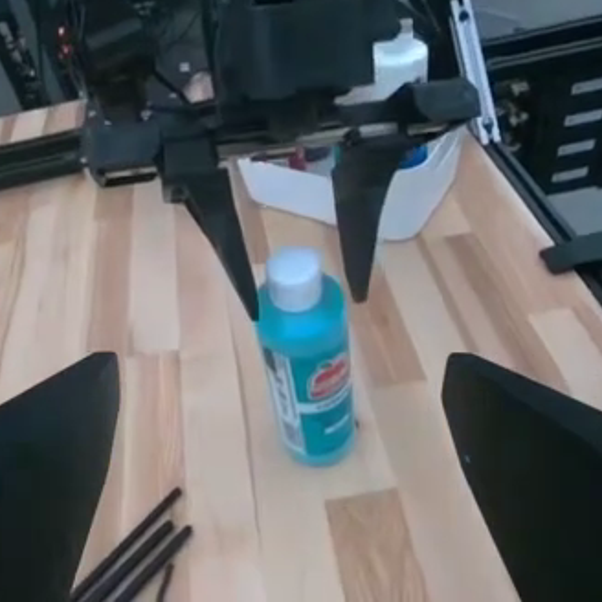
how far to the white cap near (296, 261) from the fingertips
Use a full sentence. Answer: The white cap near (296, 261) sits 18.8 cm from the gripper's fingertips.
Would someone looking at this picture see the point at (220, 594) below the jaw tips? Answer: Yes.
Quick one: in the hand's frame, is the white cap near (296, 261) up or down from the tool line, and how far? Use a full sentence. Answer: The up/down move of the end effector in its own frame that lines it up with the white cap near (296, 261) is 3.8 cm down.
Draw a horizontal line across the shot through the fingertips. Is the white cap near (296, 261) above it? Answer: Yes.
